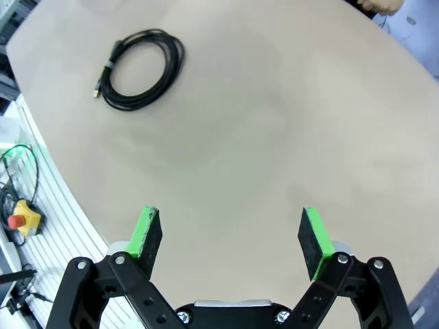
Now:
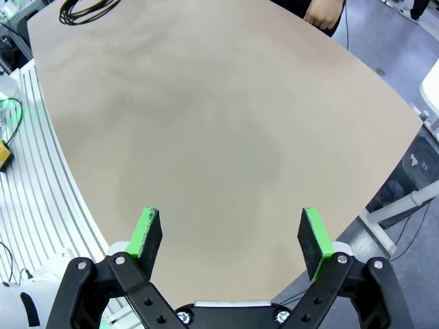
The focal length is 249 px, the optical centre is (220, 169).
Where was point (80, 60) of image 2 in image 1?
[90, 115]
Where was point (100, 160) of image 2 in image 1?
[169, 265]
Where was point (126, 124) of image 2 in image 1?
[188, 220]
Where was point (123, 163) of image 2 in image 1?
[198, 269]
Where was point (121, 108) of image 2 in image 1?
[174, 197]
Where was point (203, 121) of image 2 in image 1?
[284, 212]
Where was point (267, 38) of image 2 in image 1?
[340, 64]
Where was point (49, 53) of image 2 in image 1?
[46, 101]
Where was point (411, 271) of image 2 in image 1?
out of view
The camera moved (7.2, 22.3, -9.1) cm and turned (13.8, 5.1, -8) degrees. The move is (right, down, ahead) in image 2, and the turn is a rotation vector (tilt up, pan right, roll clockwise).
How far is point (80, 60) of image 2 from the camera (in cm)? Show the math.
Match in image 1: (90, 115)
Lens distortion: too large to triangulate
Estimated depth ≈ 48.9 cm
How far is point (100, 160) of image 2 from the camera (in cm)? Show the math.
Match in image 1: (169, 265)
Lens distortion: too large to triangulate
Estimated depth ≈ 38.6 cm
